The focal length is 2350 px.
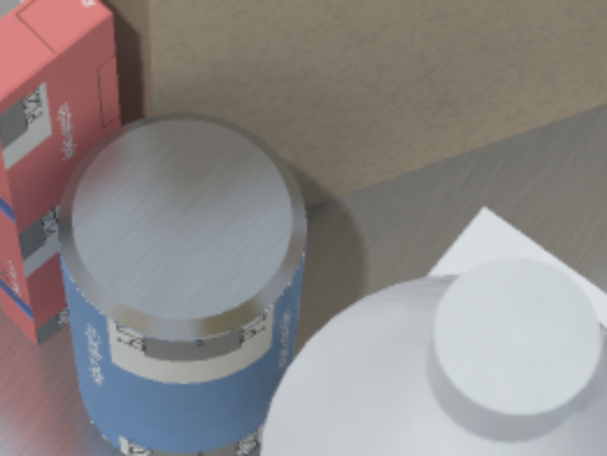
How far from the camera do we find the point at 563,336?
41.5cm

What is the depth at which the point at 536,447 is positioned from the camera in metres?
0.428

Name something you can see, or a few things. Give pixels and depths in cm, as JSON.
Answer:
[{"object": "can", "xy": [182, 287], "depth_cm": 62.0}]

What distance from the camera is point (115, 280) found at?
0.620m

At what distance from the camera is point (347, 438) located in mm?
457
